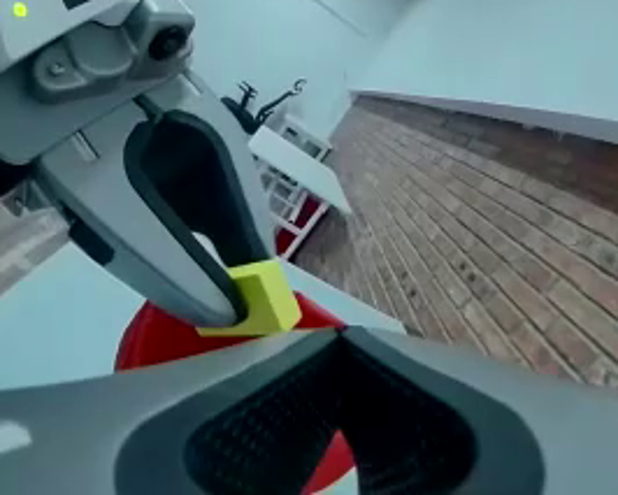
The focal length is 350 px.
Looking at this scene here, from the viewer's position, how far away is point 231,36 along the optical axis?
3.517 metres

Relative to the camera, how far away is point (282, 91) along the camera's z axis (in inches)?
145.42

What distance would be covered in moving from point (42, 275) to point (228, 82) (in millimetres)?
3821

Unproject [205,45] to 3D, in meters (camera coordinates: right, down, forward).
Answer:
(-1.257, -2.266, 3.555)

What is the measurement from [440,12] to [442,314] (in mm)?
2241

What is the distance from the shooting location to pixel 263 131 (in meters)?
2.029

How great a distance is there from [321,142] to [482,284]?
2.833 metres

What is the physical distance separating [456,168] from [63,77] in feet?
4.381

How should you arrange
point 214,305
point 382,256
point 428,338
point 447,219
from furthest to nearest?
point 382,256 → point 447,219 → point 428,338 → point 214,305

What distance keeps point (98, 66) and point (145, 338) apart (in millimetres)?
166

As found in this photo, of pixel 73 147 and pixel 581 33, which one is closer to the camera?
pixel 73 147

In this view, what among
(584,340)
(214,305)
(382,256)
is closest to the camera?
(214,305)

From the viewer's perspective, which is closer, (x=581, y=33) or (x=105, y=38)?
(x=105, y=38)

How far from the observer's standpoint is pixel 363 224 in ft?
5.945

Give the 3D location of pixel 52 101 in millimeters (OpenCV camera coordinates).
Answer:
(-91, -46, 102)

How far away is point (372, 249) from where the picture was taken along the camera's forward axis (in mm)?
1570

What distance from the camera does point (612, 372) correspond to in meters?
0.479

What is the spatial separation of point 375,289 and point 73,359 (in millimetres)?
1134

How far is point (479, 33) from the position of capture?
128.6 cm

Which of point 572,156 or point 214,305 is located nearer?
point 214,305

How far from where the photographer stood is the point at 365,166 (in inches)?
89.74

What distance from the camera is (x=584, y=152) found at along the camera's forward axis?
2.306 ft

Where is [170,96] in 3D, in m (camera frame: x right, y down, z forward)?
(-0.066, -0.068, 0.150)
